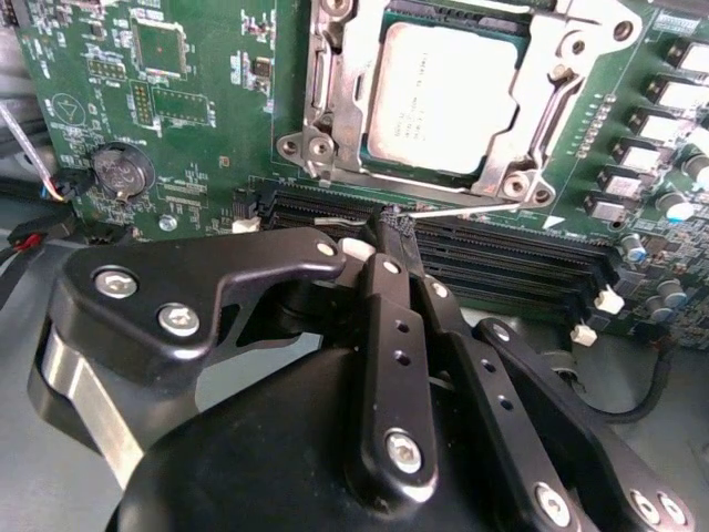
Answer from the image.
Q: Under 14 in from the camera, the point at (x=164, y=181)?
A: yes
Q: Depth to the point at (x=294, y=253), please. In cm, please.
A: 10.3
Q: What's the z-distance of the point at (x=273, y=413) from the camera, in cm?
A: 6.8
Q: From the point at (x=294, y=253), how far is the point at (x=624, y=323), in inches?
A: 6.6
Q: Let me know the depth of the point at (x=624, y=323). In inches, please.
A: 7.7
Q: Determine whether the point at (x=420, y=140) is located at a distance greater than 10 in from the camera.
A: no
